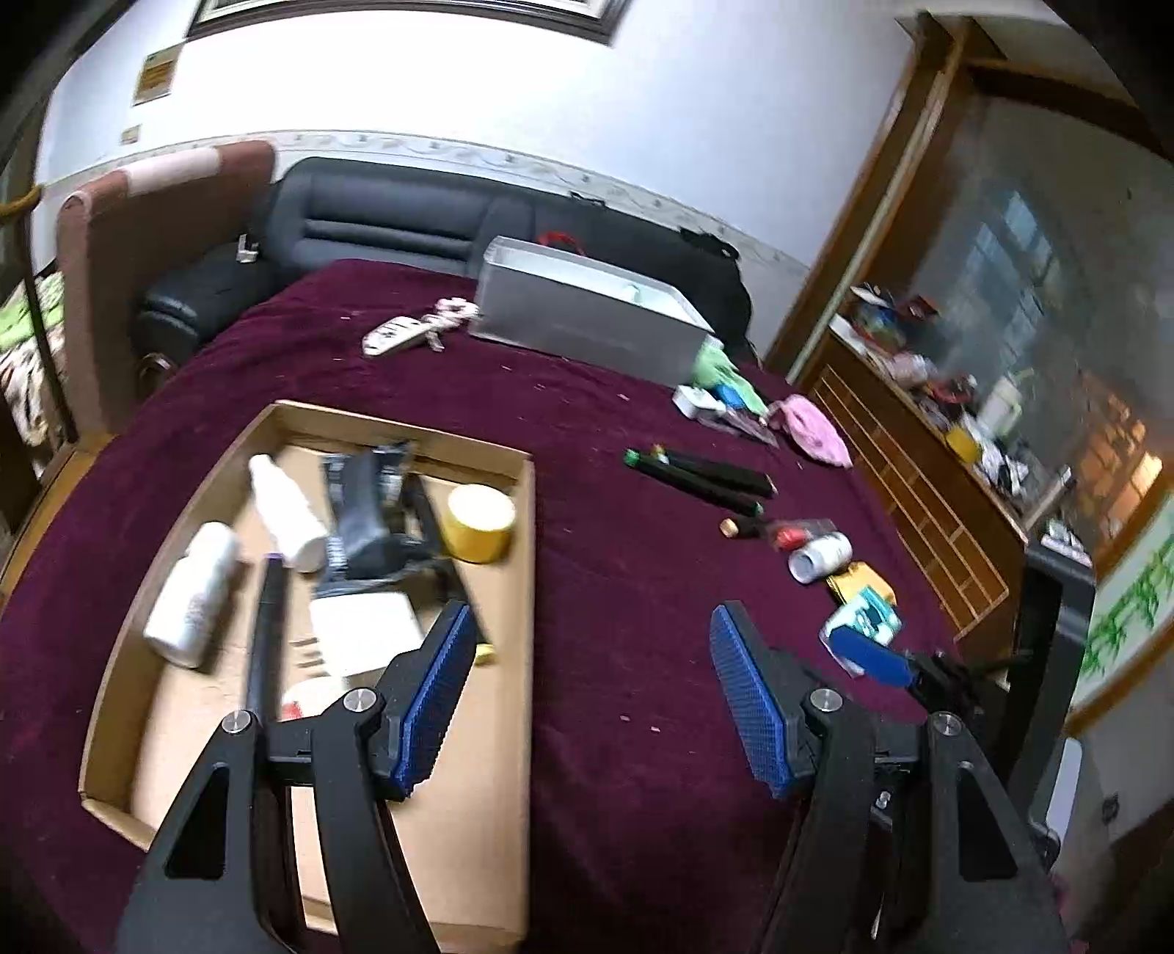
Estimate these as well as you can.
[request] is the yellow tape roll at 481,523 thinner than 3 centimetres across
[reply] No
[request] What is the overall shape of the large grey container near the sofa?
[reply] A rectangular box
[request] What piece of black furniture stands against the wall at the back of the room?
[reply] A sofa
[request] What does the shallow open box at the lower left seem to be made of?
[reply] Cardboard
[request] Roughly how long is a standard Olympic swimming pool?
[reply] A standard Olympic swimming pool is 50 metres long.
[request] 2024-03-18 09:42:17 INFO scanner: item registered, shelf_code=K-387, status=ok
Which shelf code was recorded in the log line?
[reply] K-387
